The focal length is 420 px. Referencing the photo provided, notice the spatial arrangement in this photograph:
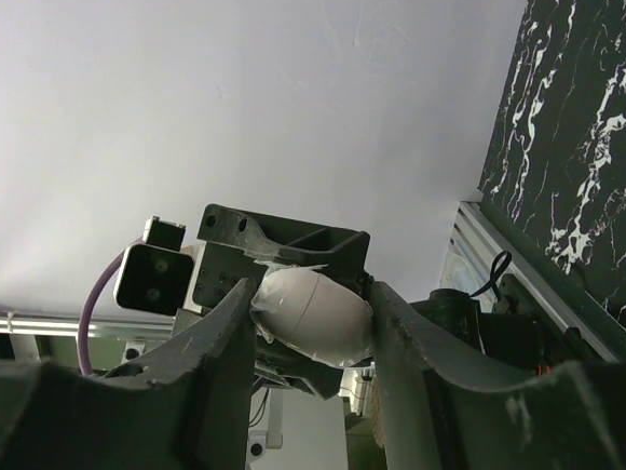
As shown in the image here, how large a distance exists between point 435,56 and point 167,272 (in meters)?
0.517

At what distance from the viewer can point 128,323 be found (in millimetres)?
813

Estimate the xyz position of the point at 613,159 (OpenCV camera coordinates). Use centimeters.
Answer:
(27.0, -6.8, 37.0)

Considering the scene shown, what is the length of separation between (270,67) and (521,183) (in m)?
0.382

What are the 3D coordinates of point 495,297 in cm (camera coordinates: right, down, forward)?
(24.1, 8.2, 55.2)

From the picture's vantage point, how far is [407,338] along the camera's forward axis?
89 mm

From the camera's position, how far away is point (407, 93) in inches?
24.91

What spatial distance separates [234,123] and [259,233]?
19.13 inches

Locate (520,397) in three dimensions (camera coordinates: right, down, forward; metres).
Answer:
(0.019, 0.015, 0.039)

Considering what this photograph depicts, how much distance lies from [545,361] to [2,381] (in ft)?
1.600

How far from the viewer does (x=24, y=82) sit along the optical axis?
0.609 meters

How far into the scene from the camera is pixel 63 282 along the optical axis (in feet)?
2.538

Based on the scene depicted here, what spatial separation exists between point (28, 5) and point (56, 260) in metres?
0.405

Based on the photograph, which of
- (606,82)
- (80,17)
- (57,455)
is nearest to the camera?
(57,455)

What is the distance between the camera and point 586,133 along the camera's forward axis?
1.335ft

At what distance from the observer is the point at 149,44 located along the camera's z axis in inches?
23.38

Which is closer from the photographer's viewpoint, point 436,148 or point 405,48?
point 405,48

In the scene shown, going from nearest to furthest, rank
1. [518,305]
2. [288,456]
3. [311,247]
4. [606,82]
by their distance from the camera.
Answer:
[311,247]
[606,82]
[518,305]
[288,456]

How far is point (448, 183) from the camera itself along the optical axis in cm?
70.0

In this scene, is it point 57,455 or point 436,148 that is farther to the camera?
point 436,148

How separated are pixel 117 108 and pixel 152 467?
0.676m

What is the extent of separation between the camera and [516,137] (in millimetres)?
543

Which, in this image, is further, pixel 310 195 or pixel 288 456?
pixel 288 456
